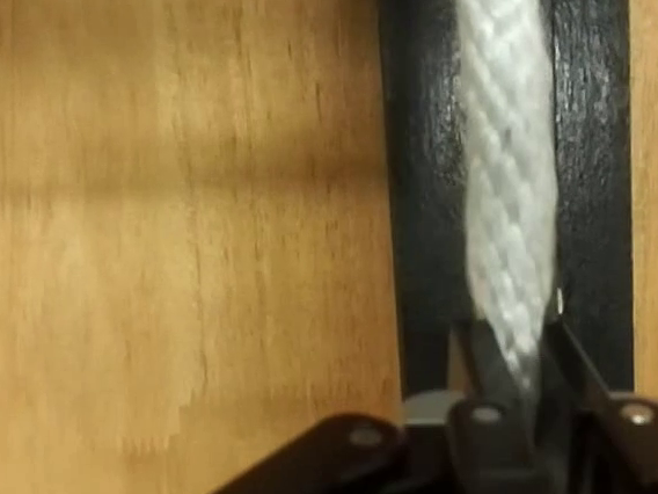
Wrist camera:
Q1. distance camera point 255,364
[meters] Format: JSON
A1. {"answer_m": 0.300}

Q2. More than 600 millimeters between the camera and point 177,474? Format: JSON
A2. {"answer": false}

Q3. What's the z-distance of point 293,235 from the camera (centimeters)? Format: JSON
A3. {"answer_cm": 29.4}

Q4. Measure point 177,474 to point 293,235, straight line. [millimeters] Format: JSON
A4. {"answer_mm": 96}

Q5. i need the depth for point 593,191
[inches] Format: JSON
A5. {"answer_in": 9.2}

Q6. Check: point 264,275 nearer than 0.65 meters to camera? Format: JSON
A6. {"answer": true}

